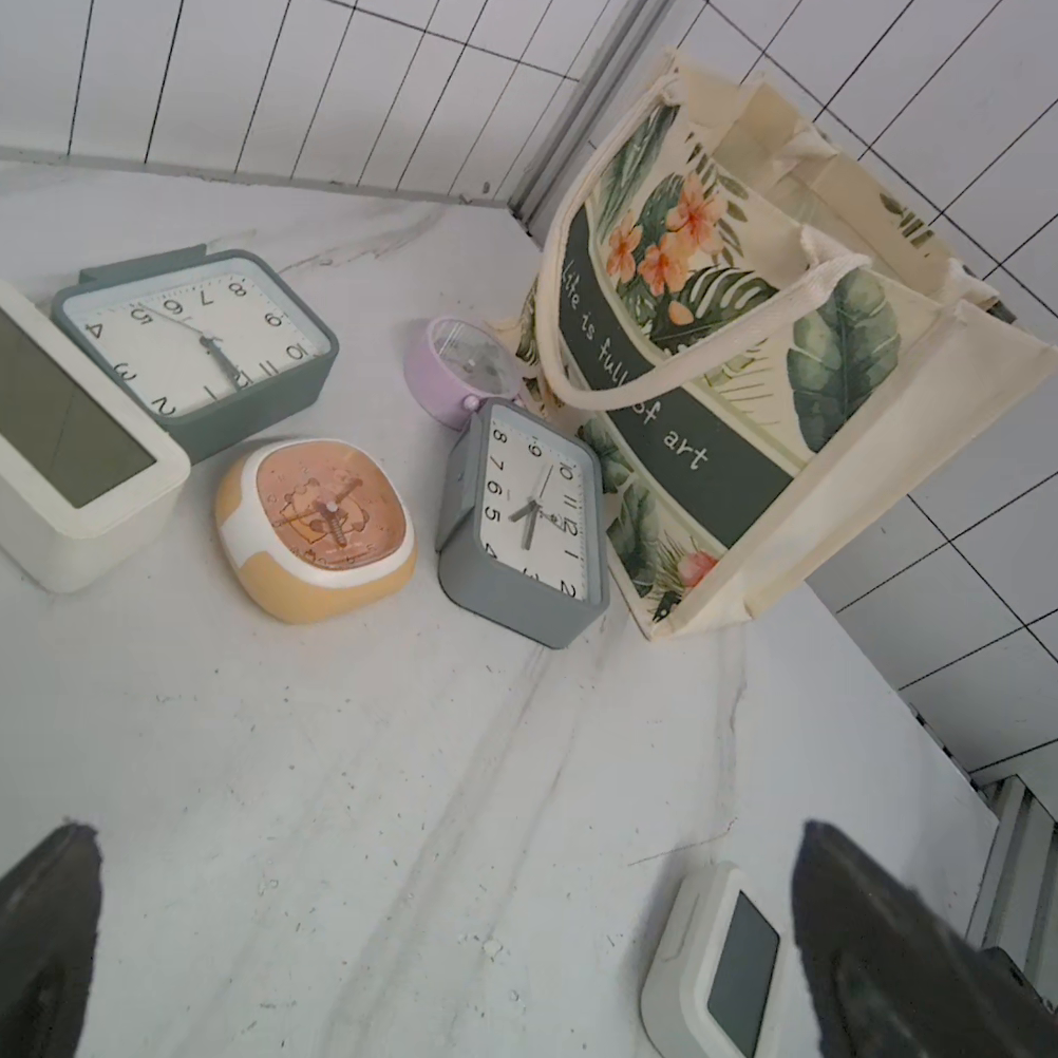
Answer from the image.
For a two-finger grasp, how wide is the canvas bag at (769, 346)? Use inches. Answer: 11.2
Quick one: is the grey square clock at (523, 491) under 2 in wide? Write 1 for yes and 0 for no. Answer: 0
